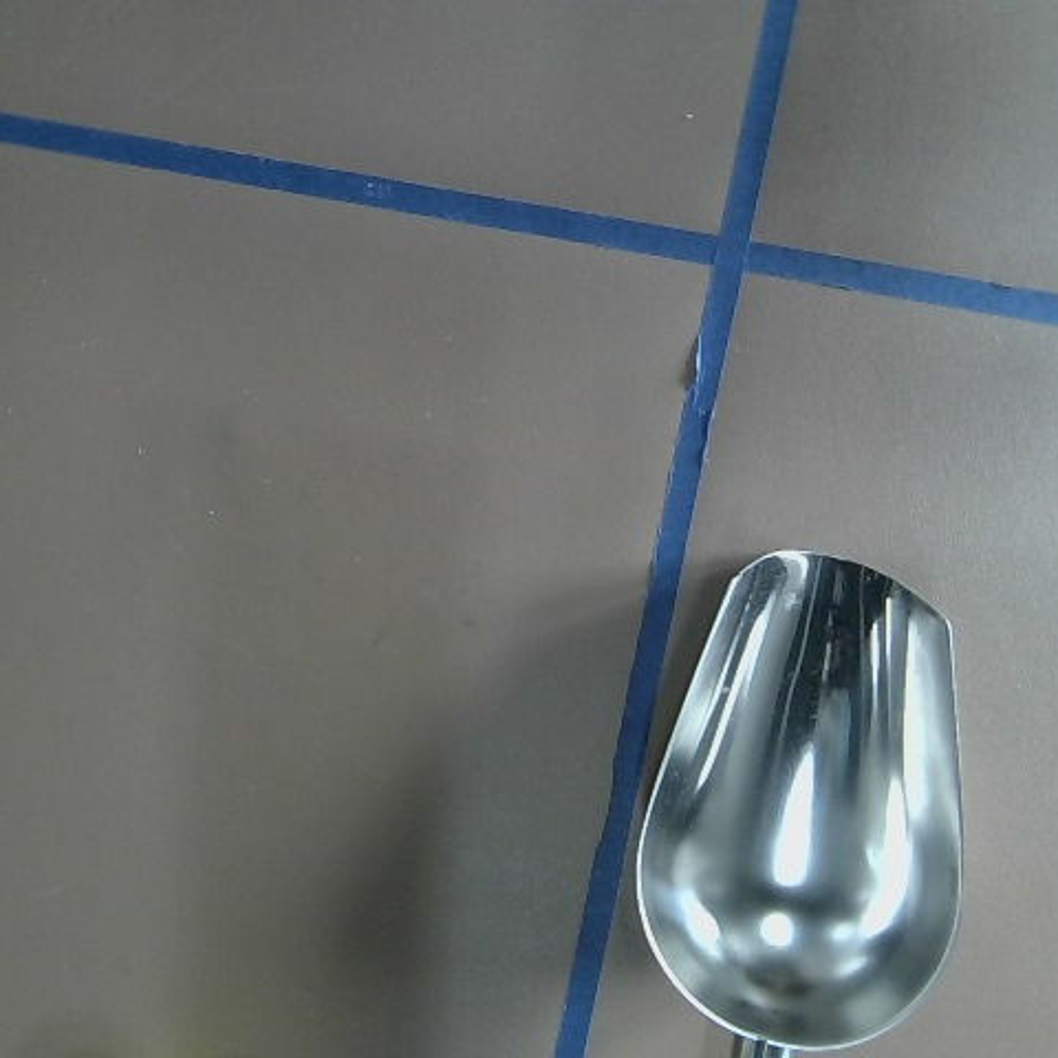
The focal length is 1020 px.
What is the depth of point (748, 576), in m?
0.333
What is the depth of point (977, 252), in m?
0.334
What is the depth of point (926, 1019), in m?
0.349
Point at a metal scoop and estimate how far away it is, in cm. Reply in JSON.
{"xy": [799, 851], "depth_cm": 32.7}
